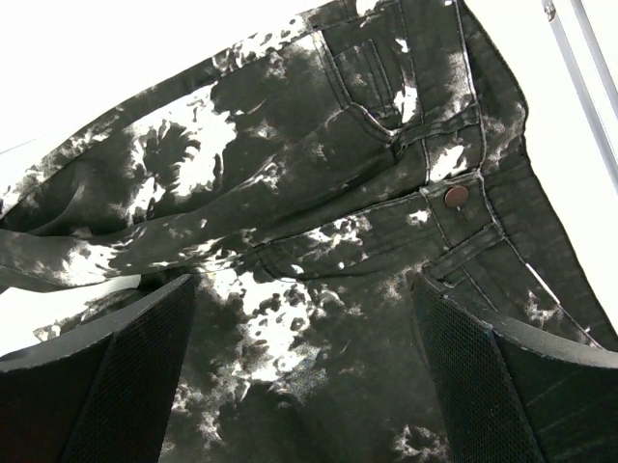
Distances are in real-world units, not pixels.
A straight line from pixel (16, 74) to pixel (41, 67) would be 2.1 cm long.
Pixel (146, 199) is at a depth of 32.6 cm.
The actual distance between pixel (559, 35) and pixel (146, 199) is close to 36.7 cm.
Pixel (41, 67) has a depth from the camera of 31.8 cm.
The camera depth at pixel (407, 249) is 28.6 cm.
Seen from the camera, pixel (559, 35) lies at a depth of 30.1 cm.
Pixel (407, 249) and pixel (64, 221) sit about 29.6 cm from each other.
